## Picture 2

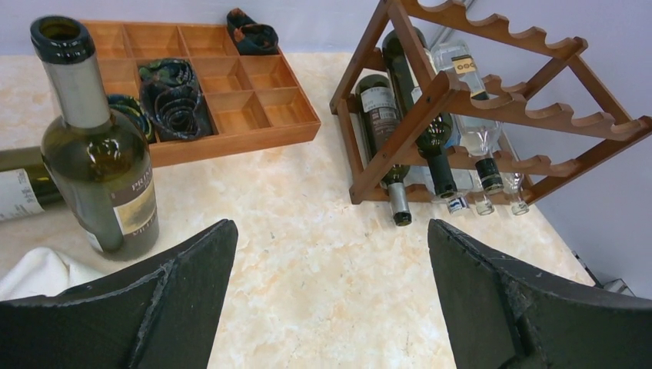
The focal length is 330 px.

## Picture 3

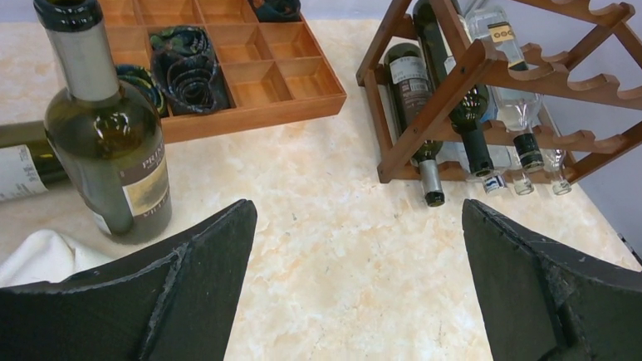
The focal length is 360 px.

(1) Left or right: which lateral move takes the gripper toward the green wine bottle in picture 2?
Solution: Left
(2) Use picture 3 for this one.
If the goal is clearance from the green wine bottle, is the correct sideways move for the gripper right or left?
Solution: Right
